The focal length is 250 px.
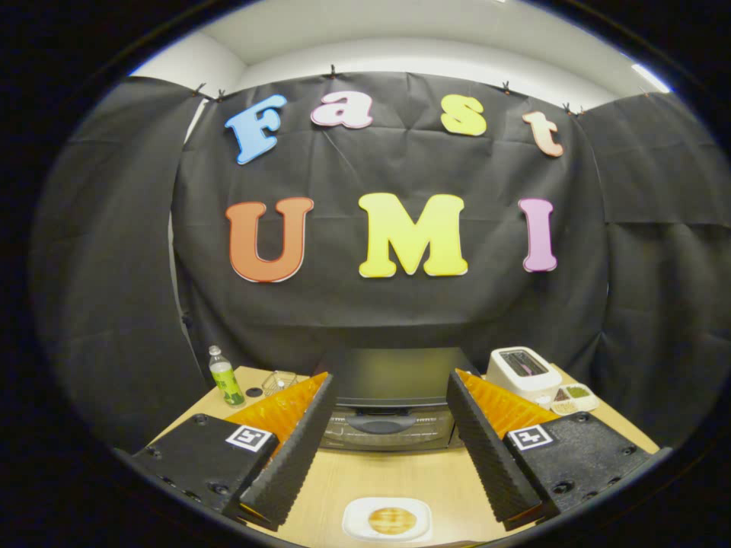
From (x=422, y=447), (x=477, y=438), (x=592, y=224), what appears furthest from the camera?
(x=592, y=224)

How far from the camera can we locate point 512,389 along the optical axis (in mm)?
380

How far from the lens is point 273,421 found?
0.275ft

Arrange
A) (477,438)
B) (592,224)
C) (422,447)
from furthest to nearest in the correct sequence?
(592,224)
(422,447)
(477,438)

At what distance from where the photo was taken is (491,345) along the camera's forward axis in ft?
2.466

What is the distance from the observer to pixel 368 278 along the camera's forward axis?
772mm

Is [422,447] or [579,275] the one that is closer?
[422,447]

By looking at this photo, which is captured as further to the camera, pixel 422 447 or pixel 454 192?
pixel 454 192

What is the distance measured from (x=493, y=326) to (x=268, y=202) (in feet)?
2.979

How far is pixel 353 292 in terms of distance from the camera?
0.768 metres

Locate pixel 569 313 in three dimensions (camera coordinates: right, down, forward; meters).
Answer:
(0.806, 0.177, 0.739)

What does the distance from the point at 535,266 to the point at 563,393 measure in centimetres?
50.8

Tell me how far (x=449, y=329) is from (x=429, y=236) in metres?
0.352

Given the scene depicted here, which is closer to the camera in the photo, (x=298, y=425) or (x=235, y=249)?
(x=298, y=425)

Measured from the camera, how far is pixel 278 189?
30.90 inches

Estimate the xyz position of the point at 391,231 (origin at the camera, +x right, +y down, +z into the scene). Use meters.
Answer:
(0.082, -0.155, 0.782)

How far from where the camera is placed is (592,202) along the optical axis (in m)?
0.713

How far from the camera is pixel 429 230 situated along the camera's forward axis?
779 mm

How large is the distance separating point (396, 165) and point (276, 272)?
1.895 feet

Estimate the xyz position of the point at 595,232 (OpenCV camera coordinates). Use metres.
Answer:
(0.981, -0.227, 0.716)

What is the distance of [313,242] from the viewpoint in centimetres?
77.6

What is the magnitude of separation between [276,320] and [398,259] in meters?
0.454

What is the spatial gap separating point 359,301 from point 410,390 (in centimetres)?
43.0
